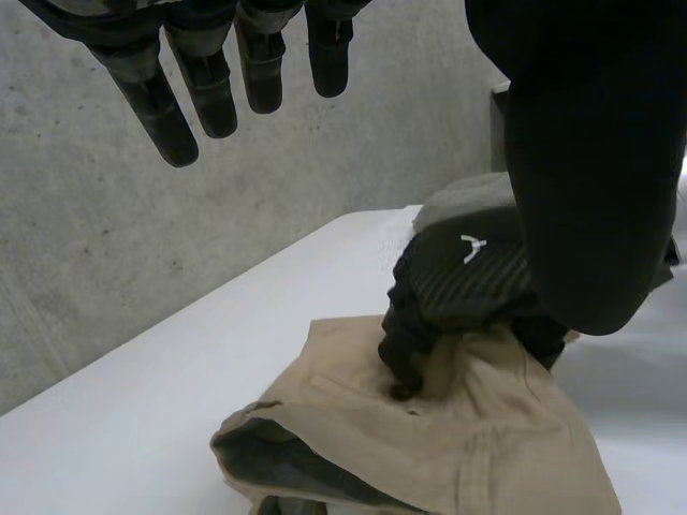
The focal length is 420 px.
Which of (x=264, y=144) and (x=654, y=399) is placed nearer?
(x=654, y=399)

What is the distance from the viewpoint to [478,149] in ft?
5.131

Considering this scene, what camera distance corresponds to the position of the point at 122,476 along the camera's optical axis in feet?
1.170

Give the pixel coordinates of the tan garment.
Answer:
[484,440]

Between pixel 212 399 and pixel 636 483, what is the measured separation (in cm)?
35.5

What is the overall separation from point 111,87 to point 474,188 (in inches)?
22.53

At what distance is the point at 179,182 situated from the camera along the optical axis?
2.347 feet

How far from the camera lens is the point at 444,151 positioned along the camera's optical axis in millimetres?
1378

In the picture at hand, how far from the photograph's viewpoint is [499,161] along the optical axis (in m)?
1.715

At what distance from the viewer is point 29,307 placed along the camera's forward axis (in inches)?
22.19

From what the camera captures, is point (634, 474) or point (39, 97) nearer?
point (634, 474)

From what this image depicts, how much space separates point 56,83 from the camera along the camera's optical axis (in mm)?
580

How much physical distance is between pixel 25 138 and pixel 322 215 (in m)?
0.562

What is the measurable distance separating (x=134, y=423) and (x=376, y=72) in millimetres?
986

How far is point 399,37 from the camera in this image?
1166 millimetres

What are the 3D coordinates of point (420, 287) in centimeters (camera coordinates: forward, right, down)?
(26.2, 4.7, 1.6)

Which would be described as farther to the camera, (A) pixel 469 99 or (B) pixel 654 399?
(A) pixel 469 99

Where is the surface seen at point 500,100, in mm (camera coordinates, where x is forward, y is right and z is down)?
(1676, 624, -644)
